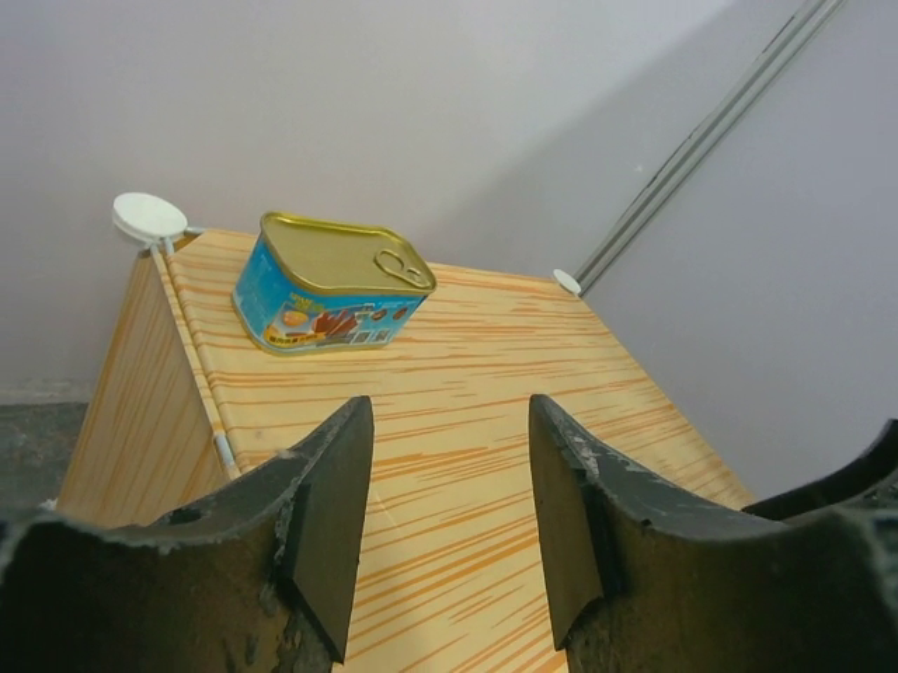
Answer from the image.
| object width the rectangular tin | 98 mm |
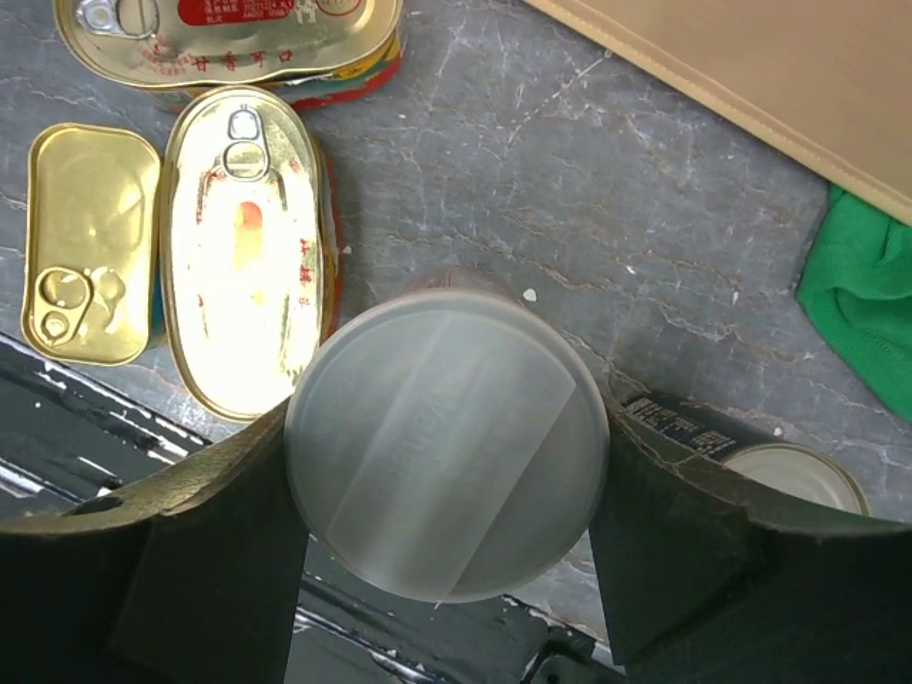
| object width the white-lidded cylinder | 66 mm |
